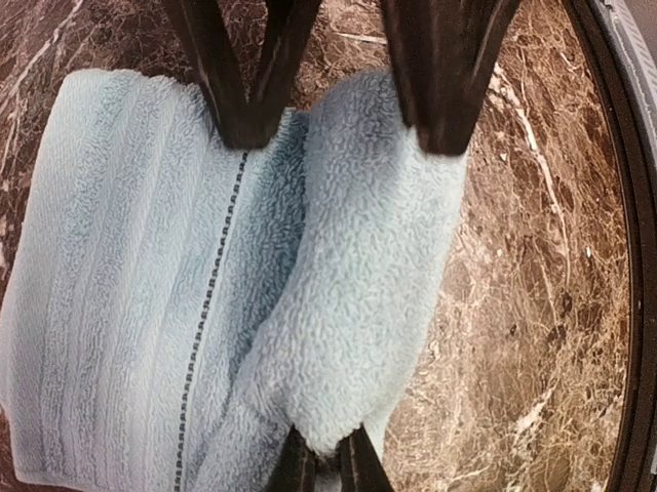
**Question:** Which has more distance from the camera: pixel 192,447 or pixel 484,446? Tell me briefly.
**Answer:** Probably pixel 484,446.

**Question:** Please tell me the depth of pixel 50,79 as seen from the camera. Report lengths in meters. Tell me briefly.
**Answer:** Approximately 0.127 m.

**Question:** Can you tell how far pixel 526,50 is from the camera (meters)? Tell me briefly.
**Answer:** I'd say 0.166 m.

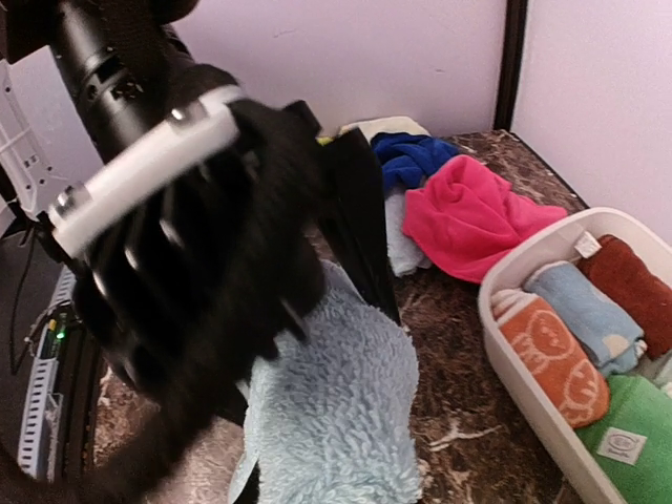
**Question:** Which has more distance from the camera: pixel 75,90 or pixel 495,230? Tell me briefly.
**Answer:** Probably pixel 495,230.

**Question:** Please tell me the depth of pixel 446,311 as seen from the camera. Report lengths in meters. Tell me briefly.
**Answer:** Approximately 0.374 m.

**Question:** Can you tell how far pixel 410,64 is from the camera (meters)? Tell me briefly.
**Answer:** I'd say 0.559 m.

